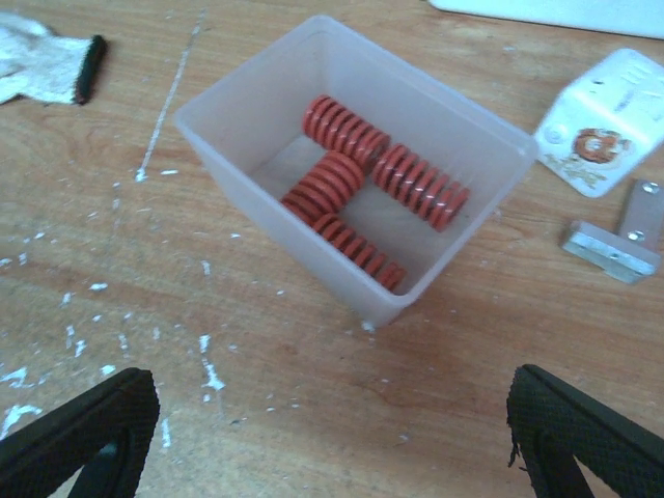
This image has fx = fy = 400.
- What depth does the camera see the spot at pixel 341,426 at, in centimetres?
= 19.8
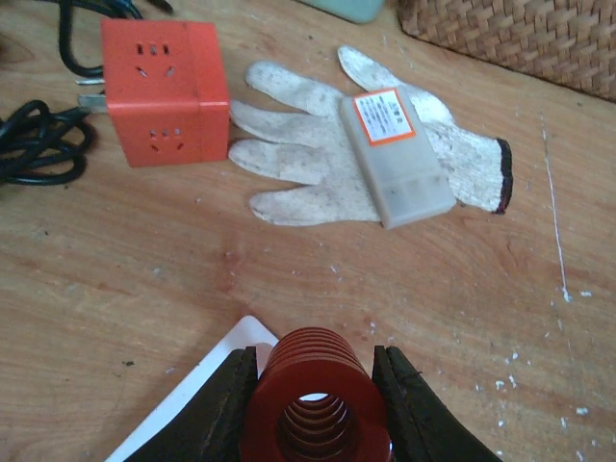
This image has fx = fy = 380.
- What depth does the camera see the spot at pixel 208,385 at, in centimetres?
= 7.2
